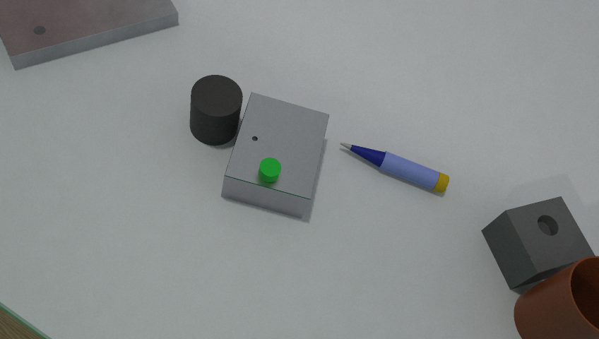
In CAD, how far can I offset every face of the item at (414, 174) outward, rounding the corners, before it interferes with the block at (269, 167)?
2.0 cm.
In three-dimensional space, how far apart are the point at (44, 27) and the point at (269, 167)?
26.5 cm.
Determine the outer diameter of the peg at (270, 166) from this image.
1.8 cm.
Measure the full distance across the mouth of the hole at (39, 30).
1.1 cm.
